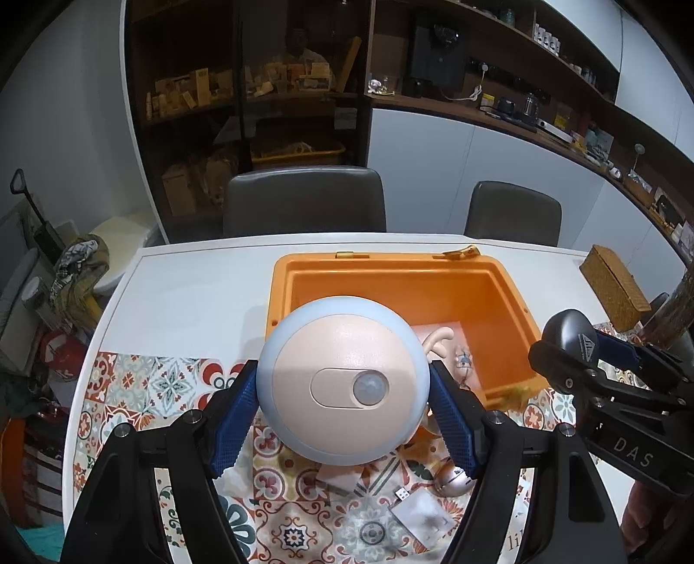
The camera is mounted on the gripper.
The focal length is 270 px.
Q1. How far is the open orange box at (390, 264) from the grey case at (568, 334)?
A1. about 22 centimeters

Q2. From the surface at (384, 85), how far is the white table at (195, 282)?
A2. about 92 centimeters

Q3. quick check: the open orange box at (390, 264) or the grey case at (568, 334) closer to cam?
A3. the grey case

